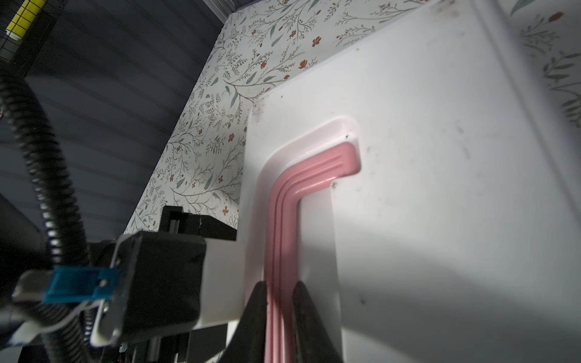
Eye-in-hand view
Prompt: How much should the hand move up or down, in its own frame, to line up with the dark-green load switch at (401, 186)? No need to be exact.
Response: The camera can't see the dark-green load switch from here.

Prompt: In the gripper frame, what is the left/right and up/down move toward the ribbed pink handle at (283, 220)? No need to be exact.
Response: Shift it 0 cm right and 2 cm up.

